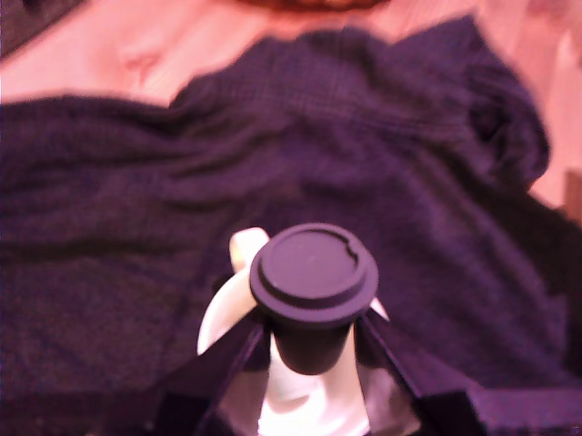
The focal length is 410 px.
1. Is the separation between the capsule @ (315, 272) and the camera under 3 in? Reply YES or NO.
NO.
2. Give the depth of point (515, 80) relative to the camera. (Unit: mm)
339 mm.
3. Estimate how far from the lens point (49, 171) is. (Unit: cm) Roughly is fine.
26 cm.
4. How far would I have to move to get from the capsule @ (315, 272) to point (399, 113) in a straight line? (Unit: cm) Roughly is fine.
21 cm.
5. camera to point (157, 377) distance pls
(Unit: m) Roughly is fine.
0.23 m.
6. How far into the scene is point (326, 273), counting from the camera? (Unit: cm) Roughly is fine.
11 cm.
